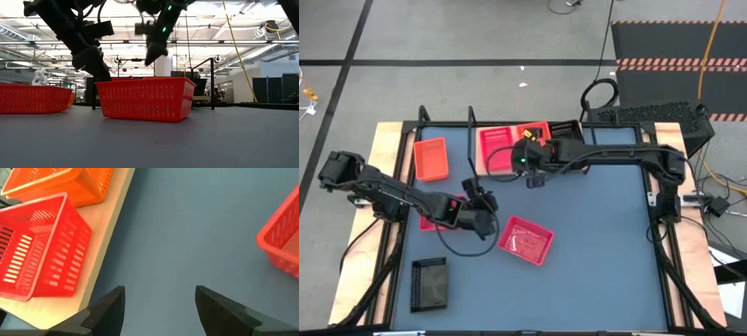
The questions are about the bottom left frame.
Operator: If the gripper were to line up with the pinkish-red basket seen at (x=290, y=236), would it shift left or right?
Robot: In the photo, the pinkish-red basket seen at (x=290, y=236) is found to the right of the gripper.
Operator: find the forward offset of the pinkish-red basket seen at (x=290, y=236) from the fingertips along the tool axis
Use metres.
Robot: The axial distance from the jaws to the pinkish-red basket seen at (x=290, y=236) is 0.06 metres.
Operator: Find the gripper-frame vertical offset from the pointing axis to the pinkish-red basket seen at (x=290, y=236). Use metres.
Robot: In the wrist view, the vertical jog that puts the tool tip in line with the pinkish-red basket seen at (x=290, y=236) is 0.03 metres up.
